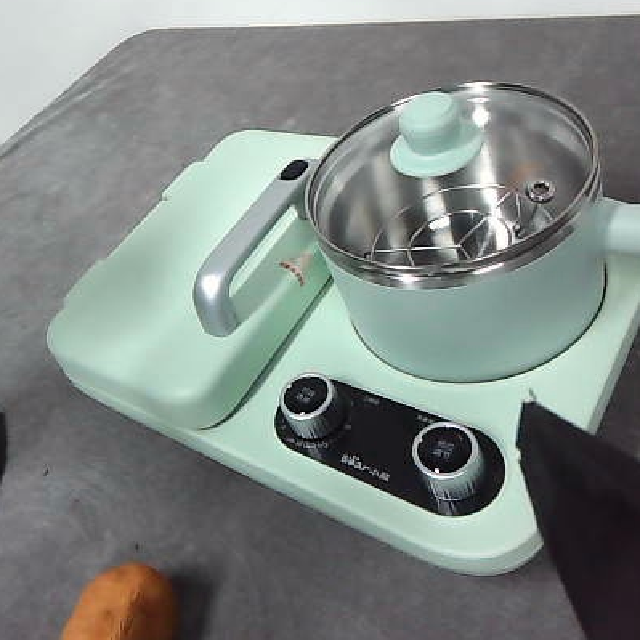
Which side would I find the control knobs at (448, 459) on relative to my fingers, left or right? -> Right.
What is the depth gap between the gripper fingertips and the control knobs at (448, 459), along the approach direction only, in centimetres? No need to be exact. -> Approx. 19 cm.
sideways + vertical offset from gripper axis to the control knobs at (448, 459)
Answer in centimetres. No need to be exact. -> Right: 9 cm, down: 15 cm.
